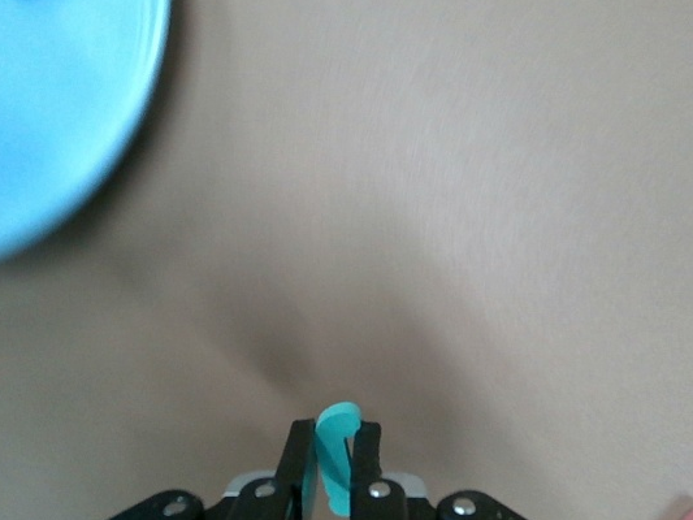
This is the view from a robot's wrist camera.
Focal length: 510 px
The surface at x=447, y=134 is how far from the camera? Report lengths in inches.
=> Around 7.3 inches.
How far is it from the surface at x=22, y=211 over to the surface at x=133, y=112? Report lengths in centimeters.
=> Around 5.1 centimeters, point to point.
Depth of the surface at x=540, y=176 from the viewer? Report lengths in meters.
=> Estimated at 0.182 meters.
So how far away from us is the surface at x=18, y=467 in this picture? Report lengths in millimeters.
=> 206 millimeters.
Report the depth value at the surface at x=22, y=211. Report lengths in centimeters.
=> Roughly 17.5 centimeters from the viewpoint.
